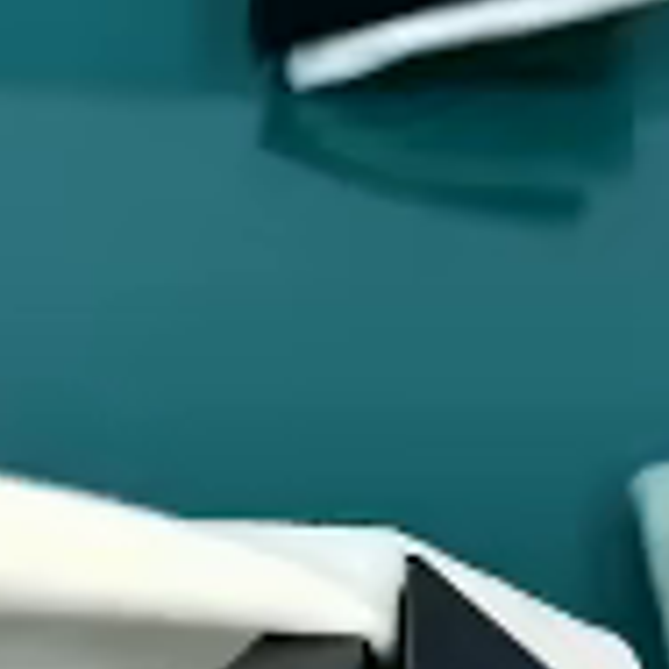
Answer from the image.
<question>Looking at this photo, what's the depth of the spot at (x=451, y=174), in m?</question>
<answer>Its depth is about 0.778 meters.</answer>
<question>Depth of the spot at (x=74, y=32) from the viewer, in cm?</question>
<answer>Its depth is about 82.0 centimeters.</answer>
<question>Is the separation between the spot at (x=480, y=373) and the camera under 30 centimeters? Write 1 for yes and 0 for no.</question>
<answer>0</answer>
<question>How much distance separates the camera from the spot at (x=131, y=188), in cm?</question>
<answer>Looks like 76.9 centimeters.</answer>
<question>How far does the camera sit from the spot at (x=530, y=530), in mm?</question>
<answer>Around 676 millimeters.</answer>
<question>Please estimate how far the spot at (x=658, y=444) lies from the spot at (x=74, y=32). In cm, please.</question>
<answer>35.6 centimeters or so.</answer>
